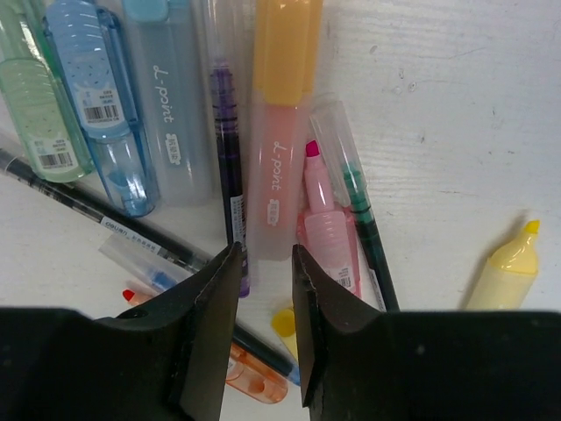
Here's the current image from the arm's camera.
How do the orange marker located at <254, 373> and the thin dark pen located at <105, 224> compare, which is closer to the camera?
thin dark pen
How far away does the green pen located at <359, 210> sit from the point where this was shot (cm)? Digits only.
15.7
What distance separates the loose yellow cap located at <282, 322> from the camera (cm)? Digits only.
18.6
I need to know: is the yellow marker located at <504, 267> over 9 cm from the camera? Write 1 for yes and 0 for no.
1
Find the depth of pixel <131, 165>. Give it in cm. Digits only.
14.8
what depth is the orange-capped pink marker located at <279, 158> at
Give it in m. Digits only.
0.144
